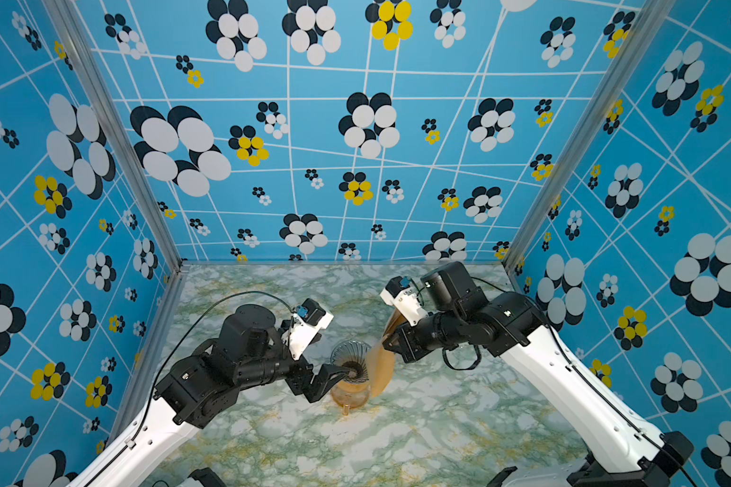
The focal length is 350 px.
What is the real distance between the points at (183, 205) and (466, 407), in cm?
101.1
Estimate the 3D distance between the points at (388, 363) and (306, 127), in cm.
64.0
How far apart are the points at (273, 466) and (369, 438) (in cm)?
23.9
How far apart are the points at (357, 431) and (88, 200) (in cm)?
85.3
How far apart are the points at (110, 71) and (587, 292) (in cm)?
129.4
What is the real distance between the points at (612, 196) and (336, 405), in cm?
84.0
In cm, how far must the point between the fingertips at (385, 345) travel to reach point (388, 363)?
3.6
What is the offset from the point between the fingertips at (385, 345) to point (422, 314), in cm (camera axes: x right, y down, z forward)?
5.4, -6.6, -7.0
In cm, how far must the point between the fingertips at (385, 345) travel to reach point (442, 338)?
14.6
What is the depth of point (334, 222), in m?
1.157
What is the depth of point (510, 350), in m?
0.463
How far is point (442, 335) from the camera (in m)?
0.564
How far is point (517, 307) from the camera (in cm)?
47.3
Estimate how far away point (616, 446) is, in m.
0.398
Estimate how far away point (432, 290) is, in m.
0.550
